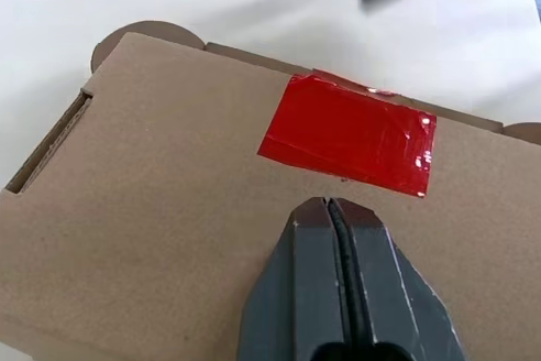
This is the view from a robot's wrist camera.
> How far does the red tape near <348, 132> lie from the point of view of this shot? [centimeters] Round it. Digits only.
12
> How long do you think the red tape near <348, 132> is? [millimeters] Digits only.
45
